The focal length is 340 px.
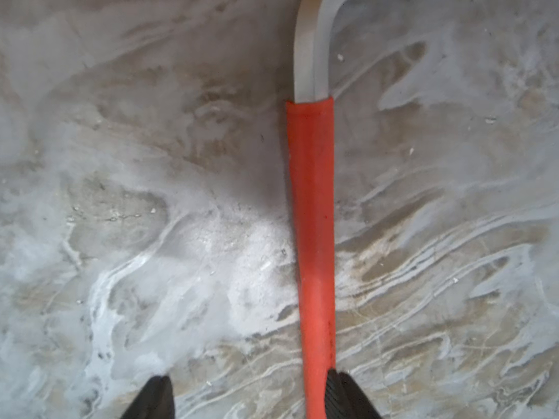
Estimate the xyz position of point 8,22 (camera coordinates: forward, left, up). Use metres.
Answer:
(0.083, 0.071, 0.046)

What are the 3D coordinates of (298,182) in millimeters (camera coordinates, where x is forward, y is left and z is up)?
(109, -6, 8)

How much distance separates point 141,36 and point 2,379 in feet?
0.451

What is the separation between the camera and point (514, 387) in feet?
0.635

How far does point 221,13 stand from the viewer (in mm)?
91

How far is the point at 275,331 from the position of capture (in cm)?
14.6

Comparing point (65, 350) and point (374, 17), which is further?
point (65, 350)

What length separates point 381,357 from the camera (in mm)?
166

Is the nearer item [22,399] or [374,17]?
[374,17]

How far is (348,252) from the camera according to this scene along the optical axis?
0.136m

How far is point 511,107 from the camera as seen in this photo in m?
0.122

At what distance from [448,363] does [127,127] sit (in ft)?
0.568

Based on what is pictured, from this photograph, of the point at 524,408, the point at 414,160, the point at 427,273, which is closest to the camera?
the point at 414,160

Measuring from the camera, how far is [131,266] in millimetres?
120

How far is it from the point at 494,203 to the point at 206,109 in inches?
4.44

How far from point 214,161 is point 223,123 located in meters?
0.012

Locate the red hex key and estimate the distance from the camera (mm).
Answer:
(314, 223), 116 mm

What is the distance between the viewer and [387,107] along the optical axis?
4.46 inches
